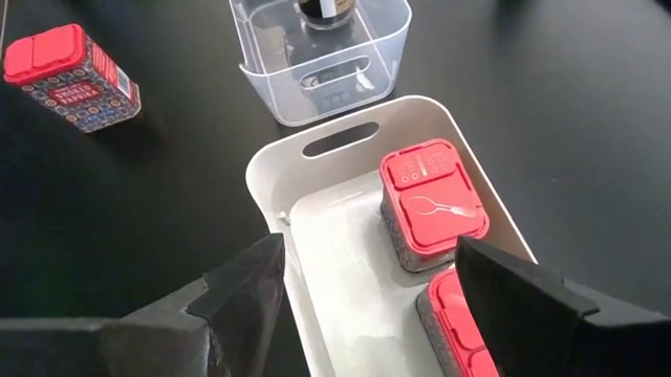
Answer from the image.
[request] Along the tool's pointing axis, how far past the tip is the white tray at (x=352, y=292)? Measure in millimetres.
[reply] 116
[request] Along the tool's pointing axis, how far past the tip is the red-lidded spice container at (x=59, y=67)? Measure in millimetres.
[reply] 195
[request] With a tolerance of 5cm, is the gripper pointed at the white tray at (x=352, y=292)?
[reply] Nope
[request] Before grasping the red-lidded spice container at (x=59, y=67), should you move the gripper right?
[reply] Nope
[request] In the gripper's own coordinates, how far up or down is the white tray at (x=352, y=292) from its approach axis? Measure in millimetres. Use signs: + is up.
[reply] -104
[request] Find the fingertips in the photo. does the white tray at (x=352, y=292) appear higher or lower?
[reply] Lower
